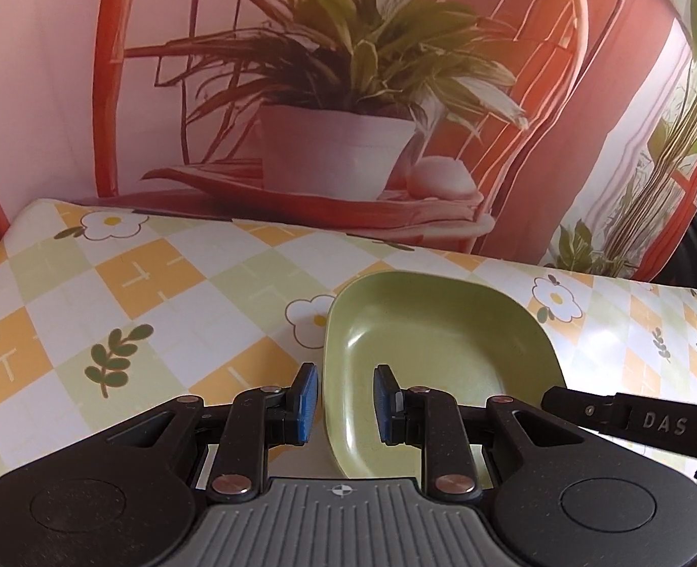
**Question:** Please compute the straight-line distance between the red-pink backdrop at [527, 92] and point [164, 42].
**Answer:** about 32.1 cm

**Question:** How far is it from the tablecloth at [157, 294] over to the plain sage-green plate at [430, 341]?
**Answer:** about 17.1 cm

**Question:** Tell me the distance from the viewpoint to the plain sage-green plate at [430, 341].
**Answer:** about 22.4 cm

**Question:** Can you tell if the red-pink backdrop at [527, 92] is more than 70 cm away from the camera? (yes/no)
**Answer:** no

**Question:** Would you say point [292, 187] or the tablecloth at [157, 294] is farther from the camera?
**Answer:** point [292, 187]

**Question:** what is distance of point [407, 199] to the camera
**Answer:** about 38.3 cm

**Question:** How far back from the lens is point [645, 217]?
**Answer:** about 50.0 cm

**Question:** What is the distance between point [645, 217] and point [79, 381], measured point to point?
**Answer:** about 76.1 cm

